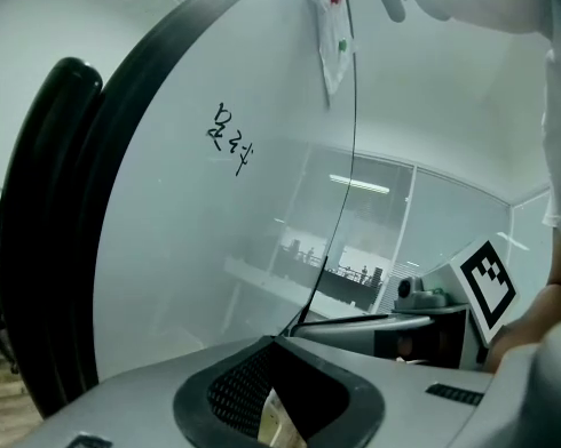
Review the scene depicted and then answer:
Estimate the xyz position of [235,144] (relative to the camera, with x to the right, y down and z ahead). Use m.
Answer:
(-0.031, -0.057, 0.118)

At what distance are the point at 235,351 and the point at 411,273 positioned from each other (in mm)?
1941

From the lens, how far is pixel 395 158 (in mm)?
1718

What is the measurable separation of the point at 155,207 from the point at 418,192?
2137mm

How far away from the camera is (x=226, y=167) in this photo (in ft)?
0.380

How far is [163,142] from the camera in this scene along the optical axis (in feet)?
0.232

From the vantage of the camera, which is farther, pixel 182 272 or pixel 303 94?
pixel 303 94

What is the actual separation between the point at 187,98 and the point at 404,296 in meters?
0.227

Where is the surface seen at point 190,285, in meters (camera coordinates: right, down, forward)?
(-0.065, 0.043, 0.109)

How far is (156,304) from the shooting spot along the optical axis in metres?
0.083

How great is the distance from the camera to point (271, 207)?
0.645 ft

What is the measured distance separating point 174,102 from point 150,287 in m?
0.100

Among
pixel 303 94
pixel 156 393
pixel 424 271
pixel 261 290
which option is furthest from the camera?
pixel 424 271

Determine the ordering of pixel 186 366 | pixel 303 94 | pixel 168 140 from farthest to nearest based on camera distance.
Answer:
1. pixel 303 94
2. pixel 168 140
3. pixel 186 366

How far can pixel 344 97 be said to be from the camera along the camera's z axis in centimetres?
38.0

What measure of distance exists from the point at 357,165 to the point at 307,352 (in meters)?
2.131

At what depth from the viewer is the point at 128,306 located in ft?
0.217

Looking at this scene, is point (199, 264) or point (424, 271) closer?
point (199, 264)

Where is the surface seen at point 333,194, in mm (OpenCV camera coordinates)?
(189, -107, 612)

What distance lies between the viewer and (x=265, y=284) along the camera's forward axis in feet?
0.811

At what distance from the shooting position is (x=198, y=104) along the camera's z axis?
0.081 metres

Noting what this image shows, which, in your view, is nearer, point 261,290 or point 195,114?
point 195,114

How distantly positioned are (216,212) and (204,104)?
0.226 feet
